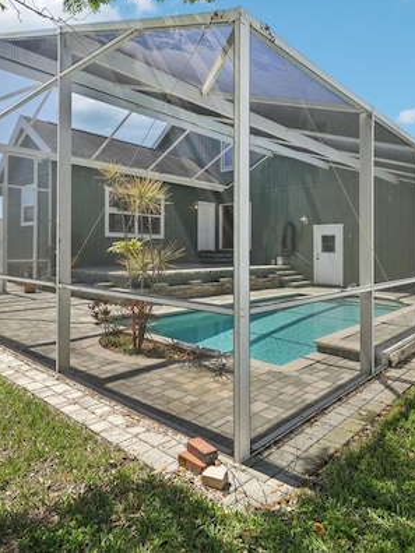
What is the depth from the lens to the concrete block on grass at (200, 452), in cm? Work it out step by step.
Edge pixels: (188, 440), (216, 460)
True span across the view ~ 22.3 cm
Span in the image = sqrt((216 - 188)**2 + (460 - 440)**2) = 34 px
Focal length ~ 420 px
Distance from the camera = focal length * true span / span in the image = 420 * 22.3 / 34 = 275.5 cm
